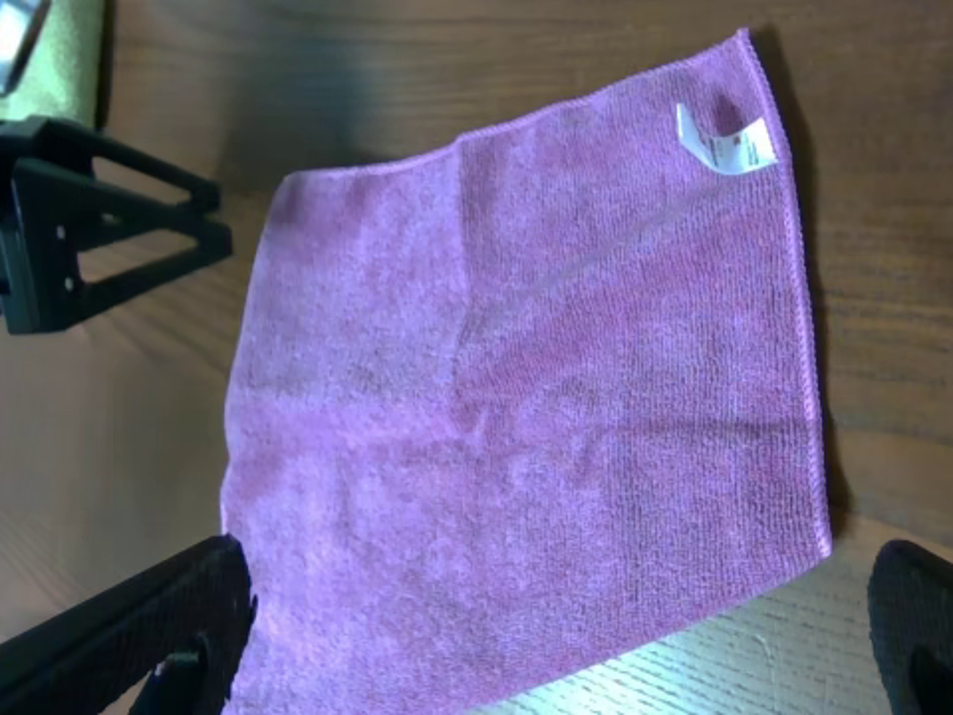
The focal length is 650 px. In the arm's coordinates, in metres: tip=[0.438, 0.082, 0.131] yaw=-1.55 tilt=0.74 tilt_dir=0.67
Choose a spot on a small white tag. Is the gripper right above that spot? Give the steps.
Small white tag: at (729, 145)
Going straight down, the gripper lands at: (748, 511)
Gap right in the picture ≈ -0.002 m
Gap up in the picture ≈ 0.125 m
Picture right, in the arm's axes = (cos(yaw), sin(yaw)) = (cos(-1.55), sin(-1.55)) = (0.021, -1.000)
Picture up, in the arm's axes = (-sin(yaw), cos(yaw)) = (1.000, 0.021)
Move = gap right × picture right + gap up × picture up = -0.002 × (0.021, -1.000) + 0.125 × (1.000, 0.021) = (0.125, 0.005) m
Goal = tip + move = (0.438, 0.082) + (0.125, 0.005) = (0.563, 0.087) m
Length of the move = √(0.125² + 0.005²) = 0.125 m
Lined up (within 0.02 m)? 0.125 ≥ 0.02, so no
